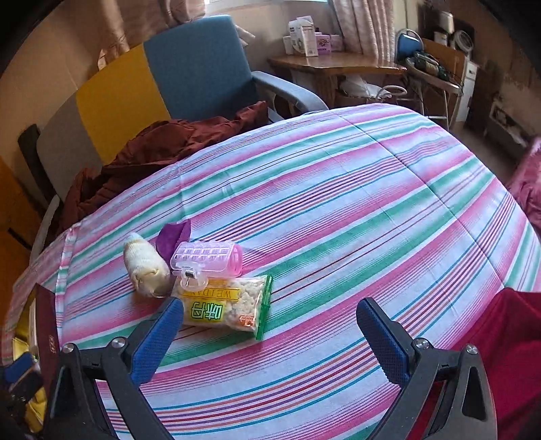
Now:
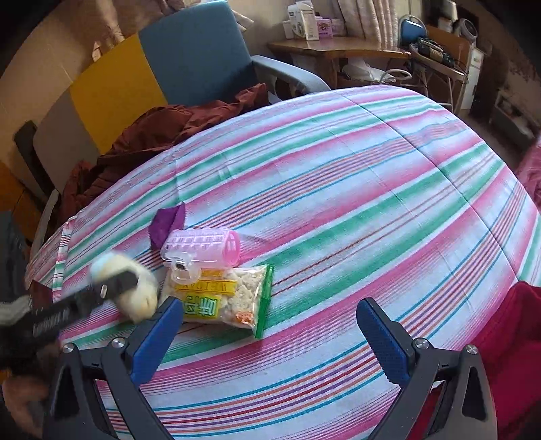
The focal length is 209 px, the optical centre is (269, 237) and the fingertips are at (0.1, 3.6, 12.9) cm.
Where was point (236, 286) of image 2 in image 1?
[239, 293]
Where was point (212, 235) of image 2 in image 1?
[218, 247]
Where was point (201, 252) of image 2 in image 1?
[208, 263]
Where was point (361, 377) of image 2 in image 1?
[352, 375]
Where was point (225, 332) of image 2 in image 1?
[228, 335]
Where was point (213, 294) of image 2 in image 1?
[219, 301]
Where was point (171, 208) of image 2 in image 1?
[178, 223]
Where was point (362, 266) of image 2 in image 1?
[352, 277]
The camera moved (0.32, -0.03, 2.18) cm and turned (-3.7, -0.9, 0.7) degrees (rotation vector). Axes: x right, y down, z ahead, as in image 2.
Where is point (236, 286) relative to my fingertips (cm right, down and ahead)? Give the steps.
Same point in image 1: (239, 293)
Lens distortion: small
Without the rotation = (239, 293) rotated by (3.7, 0.9, -0.7) degrees = (243, 279)
Parallax in x = 243 - 236 = 7 px, too small to triangulate
Depth ~ 15.9 cm
Right of the camera = (x - centre x) * depth / focal length = (236 - 269) * 15.9 / 209 = -2.5 cm
Down from the camera = (y - centre y) * depth / focal length = (286 - 237) * 15.9 / 209 = 3.7 cm
Offset = (right, down, depth) - fingertips = (-2.5, 3.7, 15.9) - (0.1, 3.6, 12.9) = (-2.6, 0.1, 3.0) cm
Between the fingers? no
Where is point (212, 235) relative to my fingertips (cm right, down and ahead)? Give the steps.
Same point in image 1: (218, 247)
Lens distortion: small
Without the rotation = (218, 247) rotated by (3.7, 0.9, -0.7) degrees = (222, 234)
Parallax in x = 222 - 212 = 10 px
Pixels from centre = 222 - 269 = -47 px
Depth = (focal length * move right - pixels from centre * move ahead) / parallax = (209 * 0.32 - (-47) * 2.18) / 10 = (66.88 - (-102.46)) / 10 = 169.34 / 10 = 16.9 cm
Right of the camera = (x - centre x) * depth / focal length = (212 - 269) * 16.9 / 209 = -4.6 cm
Down from the camera = (y - centre y) * depth / focal length = (235 - 237) * 16.9 / 209 = -0.2 cm
Offset = (right, down, depth) - fingertips = (-4.6, -0.2, 16.9) - (0.1, 3.6, 12.9) = (-4.7, -3.8, 4.0) cm
Between the fingers? no
